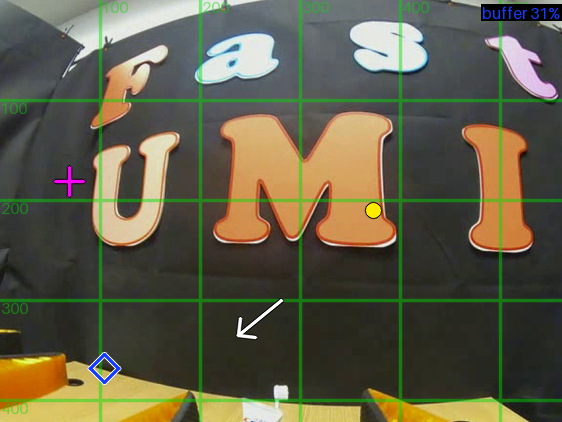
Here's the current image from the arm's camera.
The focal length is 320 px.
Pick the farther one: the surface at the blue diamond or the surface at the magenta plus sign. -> The surface at the magenta plus sign
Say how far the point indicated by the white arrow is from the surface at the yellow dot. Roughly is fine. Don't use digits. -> Three hundred ninety-six millimetres
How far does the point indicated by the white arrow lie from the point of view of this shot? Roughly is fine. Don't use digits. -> Five hundred ninety-eight millimetres
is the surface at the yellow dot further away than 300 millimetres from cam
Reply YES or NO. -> YES
